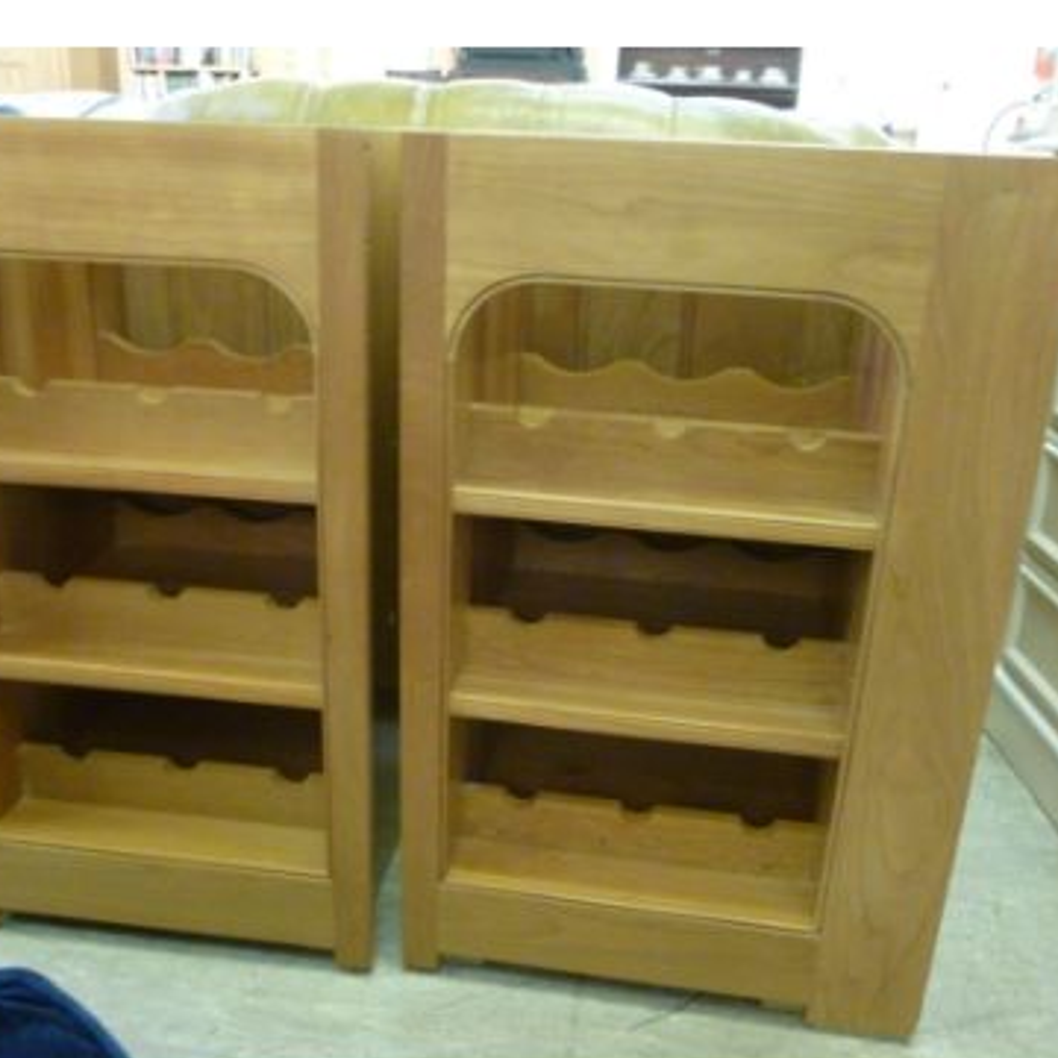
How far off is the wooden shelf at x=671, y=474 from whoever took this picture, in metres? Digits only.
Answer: 1.42
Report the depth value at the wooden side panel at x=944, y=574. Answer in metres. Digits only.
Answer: 1.36
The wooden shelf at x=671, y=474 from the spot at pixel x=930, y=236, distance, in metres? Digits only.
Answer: 0.30
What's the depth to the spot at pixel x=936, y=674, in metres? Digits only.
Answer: 1.39
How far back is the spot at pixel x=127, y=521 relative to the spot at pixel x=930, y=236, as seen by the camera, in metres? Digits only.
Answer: 0.64
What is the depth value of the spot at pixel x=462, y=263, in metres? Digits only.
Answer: 1.34
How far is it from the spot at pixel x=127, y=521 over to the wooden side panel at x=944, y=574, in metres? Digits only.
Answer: 0.98
